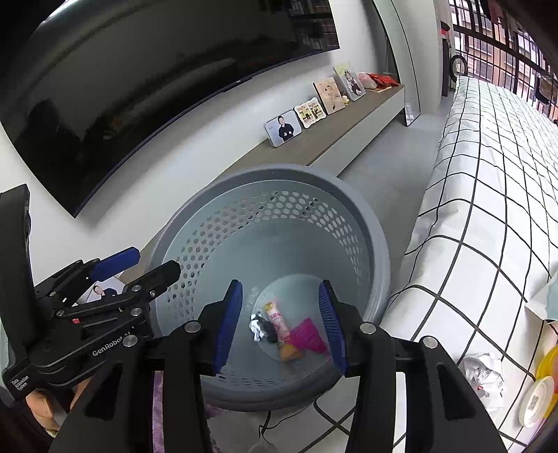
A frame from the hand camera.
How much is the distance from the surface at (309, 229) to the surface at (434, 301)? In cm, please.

21.9 cm

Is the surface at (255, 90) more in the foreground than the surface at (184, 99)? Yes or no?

No

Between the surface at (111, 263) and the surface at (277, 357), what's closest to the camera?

The surface at (111, 263)

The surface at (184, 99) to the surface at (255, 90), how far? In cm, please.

35.8 cm

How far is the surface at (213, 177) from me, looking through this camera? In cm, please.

85.3 cm

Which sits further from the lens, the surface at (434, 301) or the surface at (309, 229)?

The surface at (309, 229)

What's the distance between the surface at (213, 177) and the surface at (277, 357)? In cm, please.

74.4 cm

